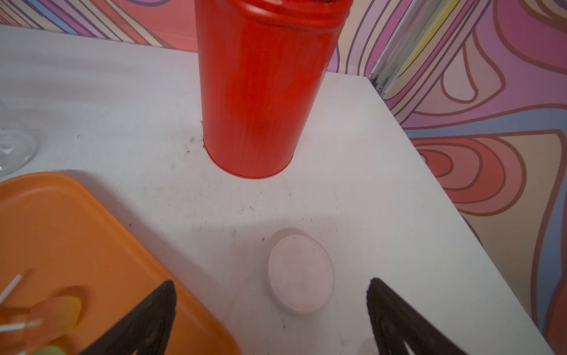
Is the width of the round white lid shorter than 0.9 inches?
Answer:
no
To get the red cup onto the round white lid, is the required image direction down or up?
Answer:
down
